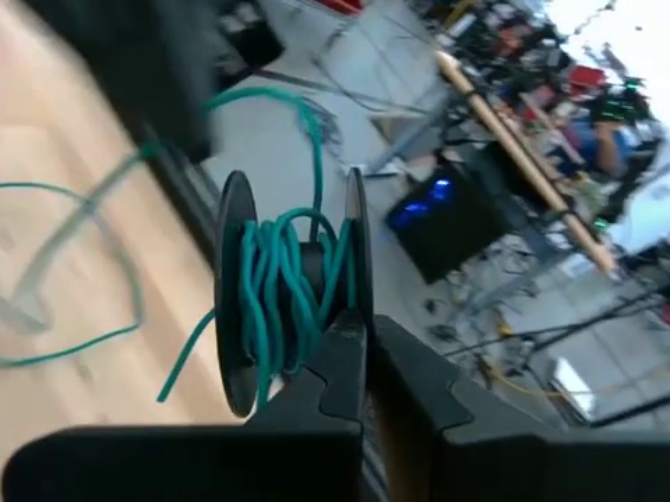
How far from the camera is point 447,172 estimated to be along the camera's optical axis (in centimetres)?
228.4

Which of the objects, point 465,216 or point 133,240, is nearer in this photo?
point 133,240

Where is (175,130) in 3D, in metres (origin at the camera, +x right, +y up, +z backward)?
(-0.047, 0.035, -0.130)

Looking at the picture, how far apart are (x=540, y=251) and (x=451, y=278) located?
0.504m

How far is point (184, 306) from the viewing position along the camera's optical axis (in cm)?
31.9

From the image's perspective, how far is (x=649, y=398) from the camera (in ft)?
8.032

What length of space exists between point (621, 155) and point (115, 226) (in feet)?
7.570

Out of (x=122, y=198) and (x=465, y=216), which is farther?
(x=465, y=216)

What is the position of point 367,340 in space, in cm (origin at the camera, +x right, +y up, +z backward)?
(0.6, -1.8, -8.9)

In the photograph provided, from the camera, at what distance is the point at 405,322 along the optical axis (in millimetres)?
2021

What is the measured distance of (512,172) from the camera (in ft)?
7.157

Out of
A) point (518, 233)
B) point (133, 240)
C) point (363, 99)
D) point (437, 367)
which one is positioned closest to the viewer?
point (437, 367)

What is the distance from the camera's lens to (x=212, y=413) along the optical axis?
0.288 meters

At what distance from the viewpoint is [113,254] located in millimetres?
302

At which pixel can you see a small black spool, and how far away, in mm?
[288, 285], 117 mm

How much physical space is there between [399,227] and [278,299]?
7.781 feet

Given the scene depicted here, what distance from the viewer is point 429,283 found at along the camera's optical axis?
241.7 centimetres

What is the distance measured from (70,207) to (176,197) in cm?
8.3
